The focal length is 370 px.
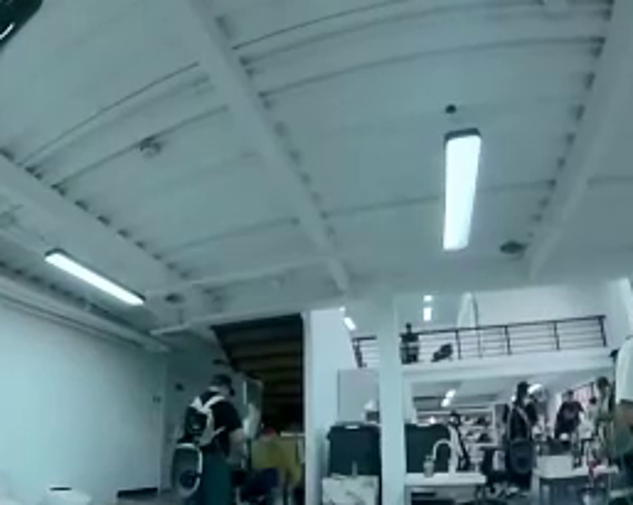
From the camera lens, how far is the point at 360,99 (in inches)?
85.02

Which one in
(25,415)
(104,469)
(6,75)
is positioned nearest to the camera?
(6,75)

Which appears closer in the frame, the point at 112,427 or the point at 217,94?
the point at 217,94

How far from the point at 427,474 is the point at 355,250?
7.406ft

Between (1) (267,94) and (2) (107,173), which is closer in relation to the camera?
(1) (267,94)

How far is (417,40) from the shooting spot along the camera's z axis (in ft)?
6.01

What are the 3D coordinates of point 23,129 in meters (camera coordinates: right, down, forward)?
(-1.793, -0.890, 1.981)

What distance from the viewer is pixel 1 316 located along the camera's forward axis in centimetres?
311.1

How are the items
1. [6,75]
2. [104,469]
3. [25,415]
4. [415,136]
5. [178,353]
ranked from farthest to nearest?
1. [178,353]
2. [104,469]
3. [25,415]
4. [415,136]
5. [6,75]

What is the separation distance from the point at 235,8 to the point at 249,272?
2475 mm

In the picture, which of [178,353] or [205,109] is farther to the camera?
[178,353]

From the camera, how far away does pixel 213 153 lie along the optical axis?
2.45 metres

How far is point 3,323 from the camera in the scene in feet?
10.24

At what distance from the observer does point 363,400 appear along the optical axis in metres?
4.88

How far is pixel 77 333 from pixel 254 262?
2.54 metres

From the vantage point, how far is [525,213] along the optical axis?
10.244 ft

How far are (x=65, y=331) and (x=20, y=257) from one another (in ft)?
3.90

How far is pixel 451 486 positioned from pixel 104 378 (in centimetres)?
435.6

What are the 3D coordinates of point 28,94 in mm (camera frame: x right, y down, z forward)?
(-1589, -1009, 1792)

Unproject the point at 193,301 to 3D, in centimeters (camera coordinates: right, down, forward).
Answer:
(-149.9, 56.5, 435.6)

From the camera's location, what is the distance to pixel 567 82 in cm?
197.4

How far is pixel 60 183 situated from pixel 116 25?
1401mm

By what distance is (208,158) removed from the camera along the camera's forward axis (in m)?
2.48
